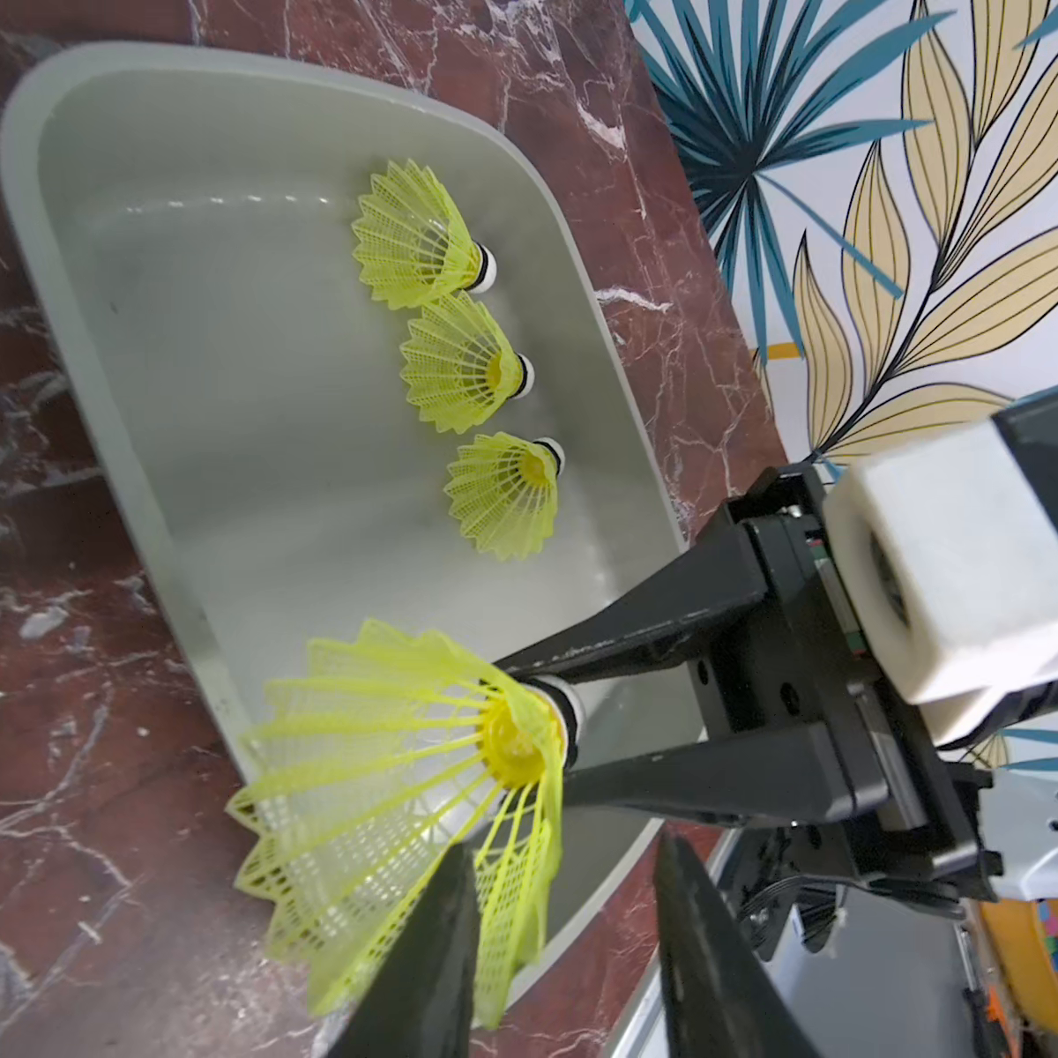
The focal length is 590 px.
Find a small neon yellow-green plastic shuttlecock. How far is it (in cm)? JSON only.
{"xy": [423, 258], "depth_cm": 32.1}
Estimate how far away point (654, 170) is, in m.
0.575
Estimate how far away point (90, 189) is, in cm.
21.9
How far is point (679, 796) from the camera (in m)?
0.140
